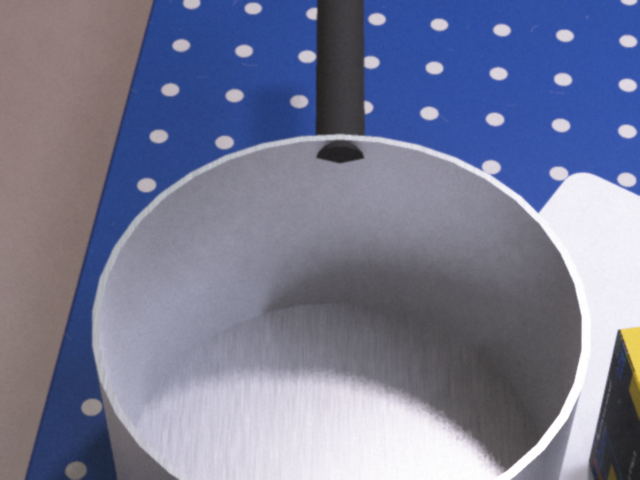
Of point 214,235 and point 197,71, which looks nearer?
point 214,235

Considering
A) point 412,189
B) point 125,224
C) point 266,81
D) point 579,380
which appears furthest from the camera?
point 266,81

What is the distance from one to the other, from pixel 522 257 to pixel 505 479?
0.136 m

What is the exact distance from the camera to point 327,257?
0.837m

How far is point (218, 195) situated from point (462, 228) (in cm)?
11.0

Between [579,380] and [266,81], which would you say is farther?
[266,81]

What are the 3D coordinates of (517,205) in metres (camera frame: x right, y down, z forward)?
(0.084, -0.015, 0.758)

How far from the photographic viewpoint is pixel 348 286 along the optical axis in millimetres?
852

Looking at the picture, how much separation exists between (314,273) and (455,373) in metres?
0.081

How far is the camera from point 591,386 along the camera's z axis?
83.6cm

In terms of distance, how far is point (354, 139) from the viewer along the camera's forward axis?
780 millimetres

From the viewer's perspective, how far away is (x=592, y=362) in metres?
0.845

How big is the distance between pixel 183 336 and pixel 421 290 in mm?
114

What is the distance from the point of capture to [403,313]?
0.858 metres

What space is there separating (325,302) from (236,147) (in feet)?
0.386

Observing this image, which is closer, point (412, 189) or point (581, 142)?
point (412, 189)

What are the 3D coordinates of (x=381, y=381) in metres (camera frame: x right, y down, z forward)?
(0.029, 0.066, 0.832)

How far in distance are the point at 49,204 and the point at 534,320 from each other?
1346 millimetres

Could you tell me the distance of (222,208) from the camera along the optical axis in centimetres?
79.0

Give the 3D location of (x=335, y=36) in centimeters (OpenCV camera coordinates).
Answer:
(0.7, -9.2, 80.9)

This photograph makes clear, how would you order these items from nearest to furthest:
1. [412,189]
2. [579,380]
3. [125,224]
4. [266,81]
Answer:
[579,380] → [412,189] → [125,224] → [266,81]

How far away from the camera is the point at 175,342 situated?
82.6 cm

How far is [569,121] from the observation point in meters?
0.950
